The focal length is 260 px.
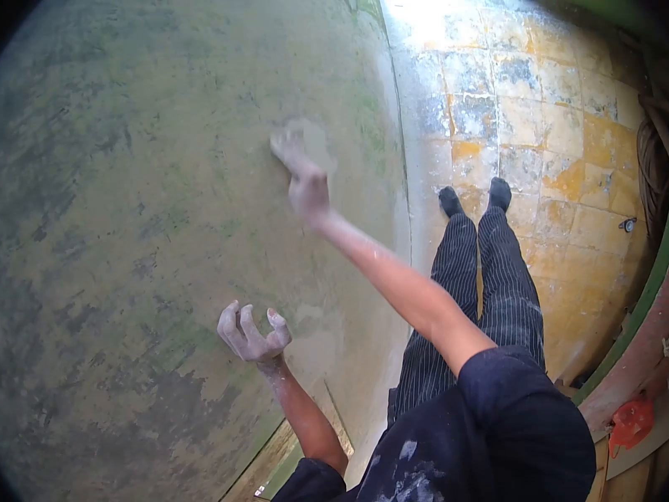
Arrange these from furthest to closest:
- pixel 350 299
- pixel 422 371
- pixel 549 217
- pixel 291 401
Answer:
1. pixel 549 217
2. pixel 350 299
3. pixel 422 371
4. pixel 291 401

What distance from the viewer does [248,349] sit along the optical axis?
318 mm

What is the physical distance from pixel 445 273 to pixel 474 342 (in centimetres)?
61.4

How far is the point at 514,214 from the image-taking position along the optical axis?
0.912m

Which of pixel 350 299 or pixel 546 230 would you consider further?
pixel 546 230

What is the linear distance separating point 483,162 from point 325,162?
74.5cm

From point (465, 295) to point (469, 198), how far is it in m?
0.524

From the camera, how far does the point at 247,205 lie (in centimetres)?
36.5

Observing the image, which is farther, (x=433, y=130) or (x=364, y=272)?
(x=433, y=130)

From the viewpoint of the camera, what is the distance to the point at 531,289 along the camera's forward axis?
512 mm

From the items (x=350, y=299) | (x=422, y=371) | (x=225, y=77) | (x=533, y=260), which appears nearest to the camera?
(x=225, y=77)

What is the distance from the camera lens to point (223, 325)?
12.20 inches

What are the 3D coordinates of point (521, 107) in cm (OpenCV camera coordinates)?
(70.7, -55.8, 66.9)

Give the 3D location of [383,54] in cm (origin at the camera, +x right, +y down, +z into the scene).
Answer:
(18.0, -73.2, 73.7)

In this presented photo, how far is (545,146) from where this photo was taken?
694mm

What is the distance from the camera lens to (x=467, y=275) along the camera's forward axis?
775 millimetres

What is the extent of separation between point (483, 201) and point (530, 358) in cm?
93.1

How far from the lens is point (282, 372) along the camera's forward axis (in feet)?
1.248

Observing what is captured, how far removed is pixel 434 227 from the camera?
3.839 feet

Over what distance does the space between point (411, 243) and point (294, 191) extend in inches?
38.10

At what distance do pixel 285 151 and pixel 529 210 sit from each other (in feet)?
3.357

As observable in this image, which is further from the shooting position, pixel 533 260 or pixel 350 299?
pixel 533 260

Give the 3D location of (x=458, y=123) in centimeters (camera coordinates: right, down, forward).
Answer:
(49.5, -51.7, 85.1)
